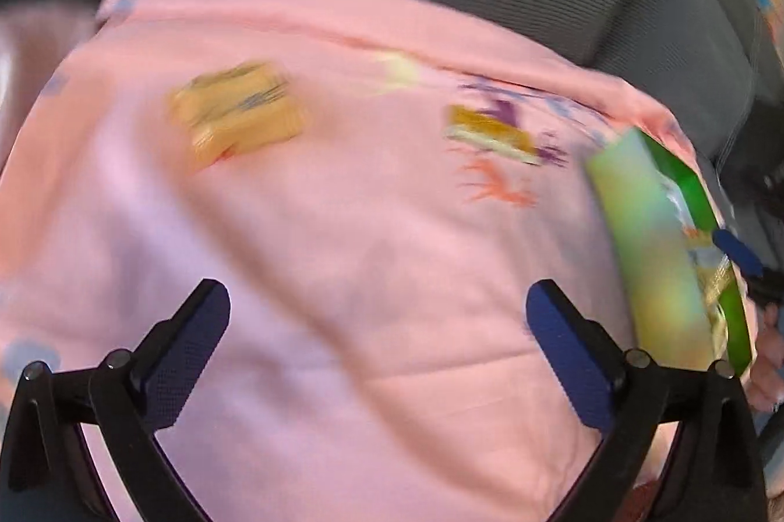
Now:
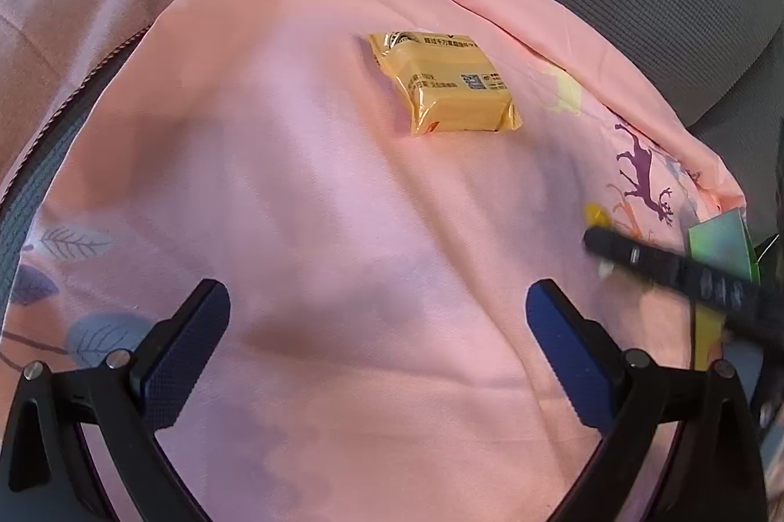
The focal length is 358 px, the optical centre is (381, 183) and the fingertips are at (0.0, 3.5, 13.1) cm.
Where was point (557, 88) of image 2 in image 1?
[384, 72]
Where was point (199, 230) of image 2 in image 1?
[67, 275]
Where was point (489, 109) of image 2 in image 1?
[277, 120]
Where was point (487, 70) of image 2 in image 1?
[268, 86]
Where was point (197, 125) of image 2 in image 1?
[58, 200]
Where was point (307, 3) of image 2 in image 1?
[131, 79]
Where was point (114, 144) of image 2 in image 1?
[10, 226]
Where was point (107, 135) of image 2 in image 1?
[4, 221]
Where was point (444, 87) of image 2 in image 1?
[220, 117]
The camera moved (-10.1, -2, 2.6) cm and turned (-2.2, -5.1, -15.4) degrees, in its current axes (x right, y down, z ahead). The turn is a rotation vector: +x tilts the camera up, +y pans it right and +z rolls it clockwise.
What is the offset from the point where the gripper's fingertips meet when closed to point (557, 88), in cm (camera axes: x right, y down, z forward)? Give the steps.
Same point in image 1: (384, 72)
Lens distortion: too large to triangulate
Estimated depth ≈ 29.6 cm
Right of the camera ≈ 16.4 cm
Down from the camera ≈ -8.8 cm
From the fingertips = (right, down, depth) - fingertips = (16.4, -8.8, 29.6) - (0.0, 3.5, 13.1) = (16.4, -12.3, 16.5) cm
Would the fingertips close on that exact spot? no
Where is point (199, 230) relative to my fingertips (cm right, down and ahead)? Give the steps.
Same point in image 1: (67, 275)
Lens distortion: too large to triangulate
Estimated depth ≈ 12.9 cm
Right of the camera ≈ -7.3 cm
Down from the camera ≈ 1.9 cm
From the fingertips = (right, down, depth) - fingertips = (-7.3, 1.9, 12.9) - (0.0, 3.5, 13.1) = (-7.3, -1.6, -0.2) cm
Would the fingertips close on that exact spot? no
